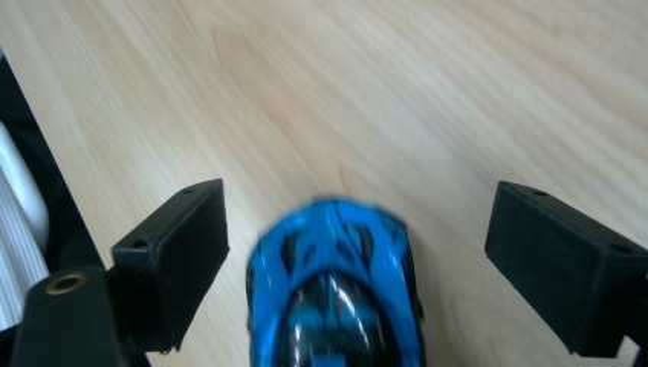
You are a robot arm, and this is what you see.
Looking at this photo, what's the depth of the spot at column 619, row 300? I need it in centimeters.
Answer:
6.3 cm
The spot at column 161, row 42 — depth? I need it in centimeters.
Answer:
21.4 cm
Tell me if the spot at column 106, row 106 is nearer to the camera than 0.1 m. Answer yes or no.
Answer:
no
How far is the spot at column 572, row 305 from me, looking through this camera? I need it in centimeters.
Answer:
6.9 cm
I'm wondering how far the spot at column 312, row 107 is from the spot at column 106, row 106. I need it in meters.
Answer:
0.132 m
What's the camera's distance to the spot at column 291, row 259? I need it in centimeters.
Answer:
12.9 cm
